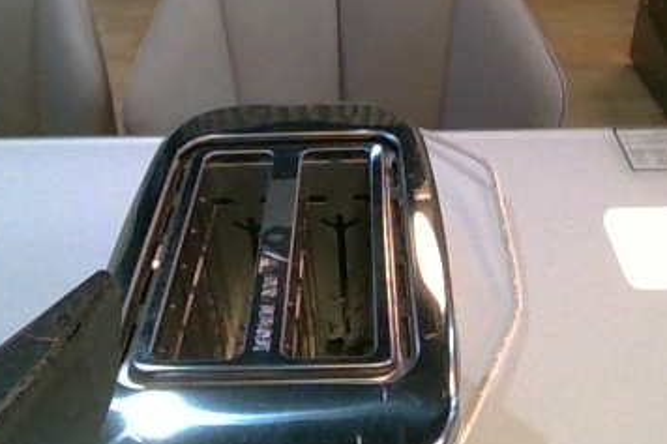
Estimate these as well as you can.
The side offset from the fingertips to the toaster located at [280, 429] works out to 38 mm to the left.
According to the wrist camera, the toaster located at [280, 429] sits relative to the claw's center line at 153 mm down.
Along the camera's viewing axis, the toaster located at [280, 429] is 264 mm out.
